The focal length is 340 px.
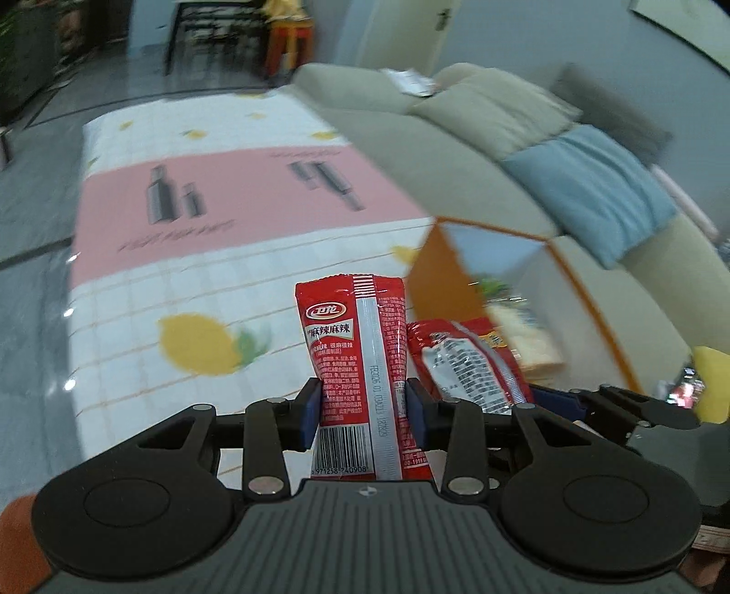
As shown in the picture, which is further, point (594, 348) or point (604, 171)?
point (604, 171)

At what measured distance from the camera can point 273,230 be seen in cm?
45.7

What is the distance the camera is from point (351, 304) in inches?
6.42

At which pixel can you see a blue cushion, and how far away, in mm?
[589, 188], 725 mm

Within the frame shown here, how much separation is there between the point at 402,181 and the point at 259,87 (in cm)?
236.2

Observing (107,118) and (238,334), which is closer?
(238,334)

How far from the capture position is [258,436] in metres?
0.079

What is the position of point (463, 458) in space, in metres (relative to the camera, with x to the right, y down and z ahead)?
(0.022, 0.034, 0.069)

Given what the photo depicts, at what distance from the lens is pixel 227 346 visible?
0.322 meters

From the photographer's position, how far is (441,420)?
0.101 meters

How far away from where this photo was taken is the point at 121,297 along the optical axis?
12.33 inches

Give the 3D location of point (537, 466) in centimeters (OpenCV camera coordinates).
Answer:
(3.7, 3.5, 6.1)

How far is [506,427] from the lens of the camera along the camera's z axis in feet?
0.285

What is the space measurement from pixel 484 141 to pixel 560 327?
72.3 cm

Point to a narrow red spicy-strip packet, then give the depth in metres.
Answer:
[354, 347], 0.150 metres

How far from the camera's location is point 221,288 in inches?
14.41

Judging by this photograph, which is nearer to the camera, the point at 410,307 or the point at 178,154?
the point at 410,307

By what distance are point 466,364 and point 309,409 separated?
77 millimetres

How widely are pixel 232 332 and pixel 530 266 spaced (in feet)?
1.391

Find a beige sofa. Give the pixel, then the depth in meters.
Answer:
(456,137), 0.975 meters
